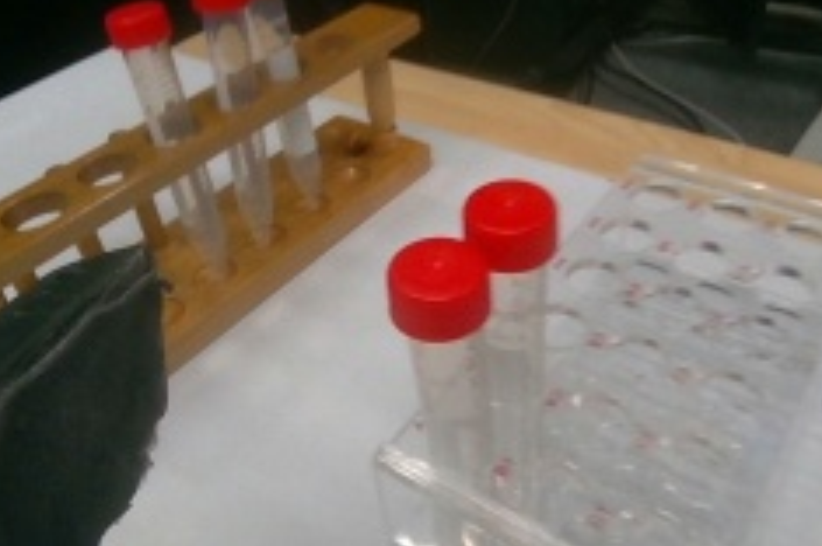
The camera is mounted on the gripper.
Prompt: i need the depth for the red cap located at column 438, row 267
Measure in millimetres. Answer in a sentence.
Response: The red cap located at column 438, row 267 is at a depth of 150mm.

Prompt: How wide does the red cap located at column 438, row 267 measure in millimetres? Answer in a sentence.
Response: The span of the red cap located at column 438, row 267 from edge to edge is 19mm.

